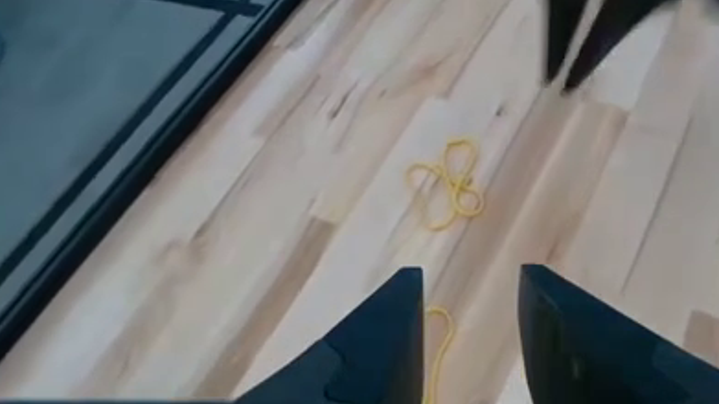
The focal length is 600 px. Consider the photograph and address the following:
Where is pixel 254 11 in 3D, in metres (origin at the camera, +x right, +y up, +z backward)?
(-0.387, 0.715, -2.273)

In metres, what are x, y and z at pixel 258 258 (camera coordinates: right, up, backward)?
(-0.082, -0.046, -0.506)

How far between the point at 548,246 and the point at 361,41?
31.5 centimetres

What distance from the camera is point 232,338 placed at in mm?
470

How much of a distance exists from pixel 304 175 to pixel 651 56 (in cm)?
31.6

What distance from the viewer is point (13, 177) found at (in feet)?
7.26

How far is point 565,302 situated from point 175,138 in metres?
0.58

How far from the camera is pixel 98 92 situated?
232.6cm

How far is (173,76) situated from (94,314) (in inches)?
71.76

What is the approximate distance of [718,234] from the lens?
0.37 meters

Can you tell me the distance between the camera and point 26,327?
1.817ft

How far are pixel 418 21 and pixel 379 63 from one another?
6.5cm

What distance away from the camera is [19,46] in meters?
2.77

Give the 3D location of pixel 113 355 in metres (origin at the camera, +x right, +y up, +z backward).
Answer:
(-0.197, -0.124, -0.504)

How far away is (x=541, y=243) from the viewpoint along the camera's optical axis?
41.7 cm

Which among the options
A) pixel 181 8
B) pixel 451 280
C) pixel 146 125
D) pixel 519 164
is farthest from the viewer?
pixel 181 8

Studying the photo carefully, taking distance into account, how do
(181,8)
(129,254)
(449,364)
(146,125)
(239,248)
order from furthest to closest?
(181,8), (146,125), (129,254), (239,248), (449,364)

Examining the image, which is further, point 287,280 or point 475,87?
point 475,87

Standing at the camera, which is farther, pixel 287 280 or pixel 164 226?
pixel 164 226

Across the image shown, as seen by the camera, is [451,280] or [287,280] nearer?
[451,280]

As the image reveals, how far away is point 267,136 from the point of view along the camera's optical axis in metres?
0.59

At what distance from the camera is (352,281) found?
45.9 cm
